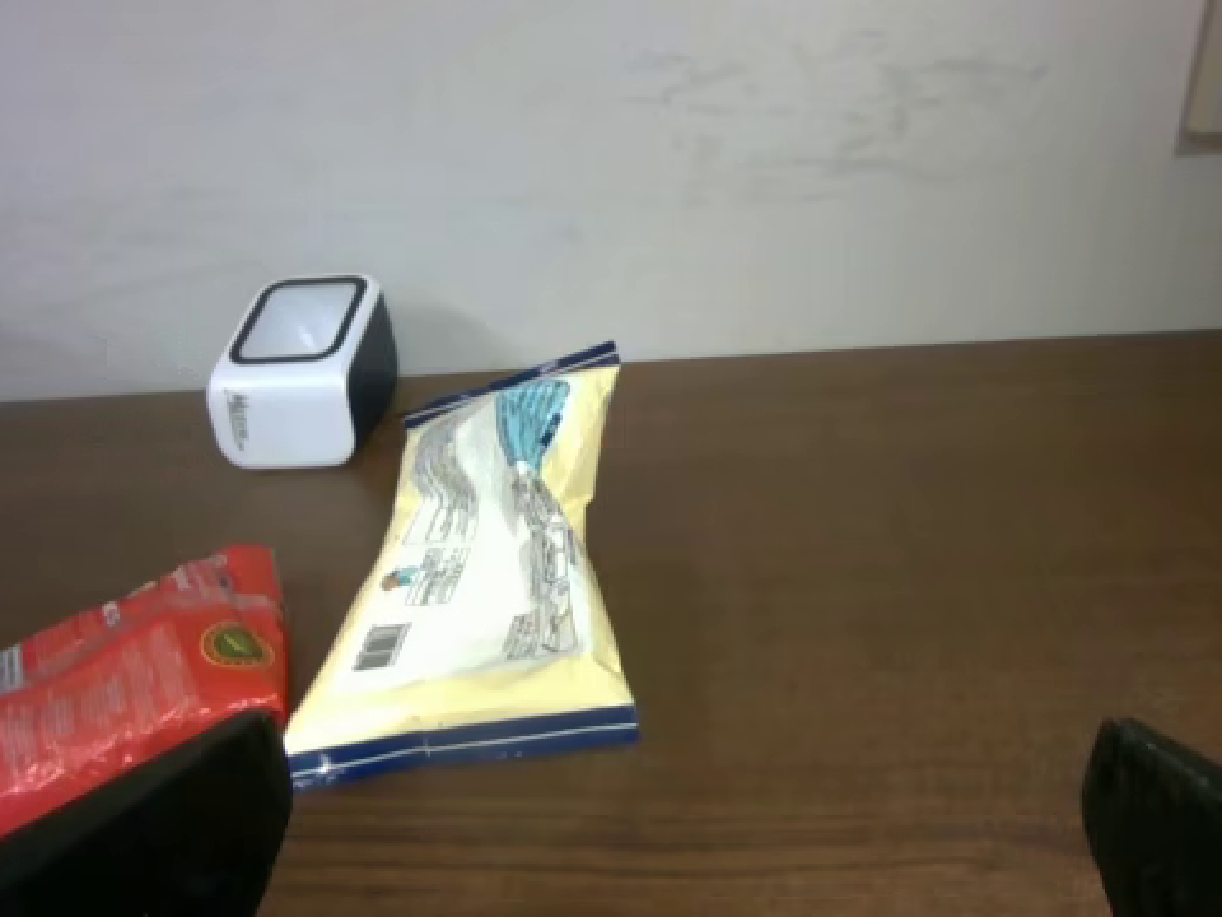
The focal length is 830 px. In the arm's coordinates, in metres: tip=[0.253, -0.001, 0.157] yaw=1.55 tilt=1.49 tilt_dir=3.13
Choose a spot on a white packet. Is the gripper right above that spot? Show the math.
White packet: pixel (472, 671)
Going straight down, the gripper lands: below the image
Offset right in the image ≈ -0.091 m
Offset up in the image ≈ 0.167 m
Image right, in the arm's axes = (cos(yaw), sin(yaw)) = (cos(1.55), sin(1.55)) = (0.021, 1.000)
Image up, in the arm's axes = (-sin(yaw), cos(yaw)) = (-1.000, 0.021)
Move = offset right × image right + offset up × image up = -0.091 × (0.021, 1.000) + 0.167 × (-1.000, 0.021) = (-0.169, -0.087) m
Target = tip + move = (0.253, -0.001) + (-0.169, -0.087) = (0.084, -0.088) m
Length of the move = √((-0.169)² + (-0.087)²) = 0.190 m
Lined up (within 0.02 m)? 0.190 ≥ 0.02, so no
